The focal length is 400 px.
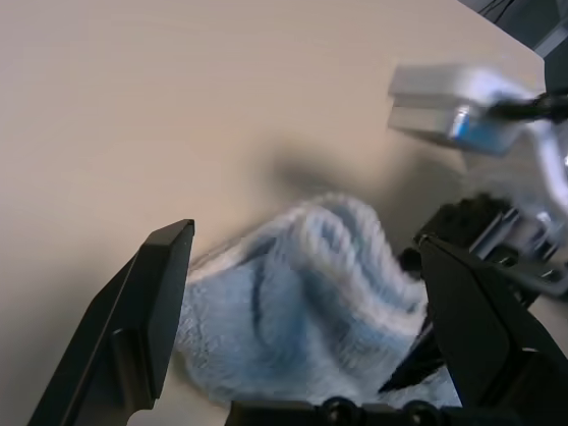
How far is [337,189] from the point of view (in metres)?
0.283

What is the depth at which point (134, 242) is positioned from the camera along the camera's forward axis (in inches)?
8.02

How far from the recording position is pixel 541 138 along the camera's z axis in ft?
0.583

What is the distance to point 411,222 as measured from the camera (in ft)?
0.968

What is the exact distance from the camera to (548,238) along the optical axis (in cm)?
18.7

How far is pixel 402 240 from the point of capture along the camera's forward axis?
281 millimetres

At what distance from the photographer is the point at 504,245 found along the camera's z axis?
0.188 metres

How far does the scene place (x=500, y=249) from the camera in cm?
18.7

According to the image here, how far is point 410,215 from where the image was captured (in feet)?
0.981
